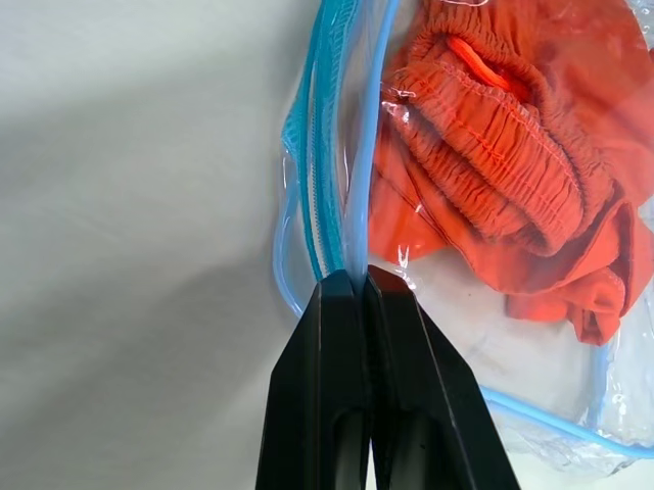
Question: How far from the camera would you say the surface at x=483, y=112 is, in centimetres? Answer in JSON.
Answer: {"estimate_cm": 12.3}

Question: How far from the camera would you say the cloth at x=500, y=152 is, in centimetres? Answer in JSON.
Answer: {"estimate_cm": 12.5}

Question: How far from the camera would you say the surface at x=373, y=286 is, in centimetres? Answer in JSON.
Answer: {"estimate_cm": 7.8}

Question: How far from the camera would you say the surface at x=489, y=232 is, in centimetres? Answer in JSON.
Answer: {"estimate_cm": 13.8}

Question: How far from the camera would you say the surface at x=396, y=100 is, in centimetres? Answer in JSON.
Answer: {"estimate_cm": 12.4}

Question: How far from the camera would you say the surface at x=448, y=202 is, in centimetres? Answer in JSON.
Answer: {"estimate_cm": 13.4}

